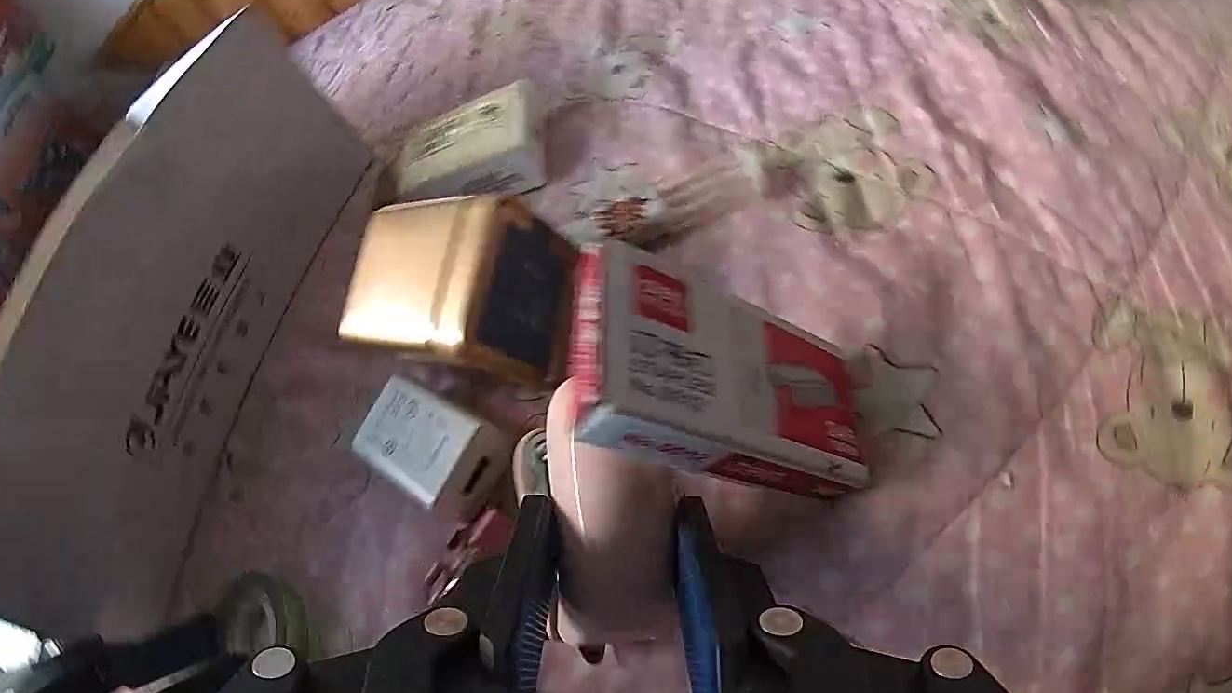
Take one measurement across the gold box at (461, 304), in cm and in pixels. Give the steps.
True span ≈ 4.5 cm
Edge pixels: (447, 363), (487, 197)
Span in the image = sqrt((487 - 447)^2 + (363 - 197)^2) = 171 px
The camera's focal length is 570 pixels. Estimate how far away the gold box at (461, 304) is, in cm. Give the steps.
Distance from the camera = focal length * true span / span in the image = 570 * 4.5 / 171 = 15.0 cm
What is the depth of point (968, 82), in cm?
16.9
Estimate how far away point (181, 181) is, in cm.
19.1
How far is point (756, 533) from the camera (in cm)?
13.1
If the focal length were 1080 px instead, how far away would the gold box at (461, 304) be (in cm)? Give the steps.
Distance from the camera = focal length * true span / span in the image = 1080 * 4.5 / 171 = 28.4 cm
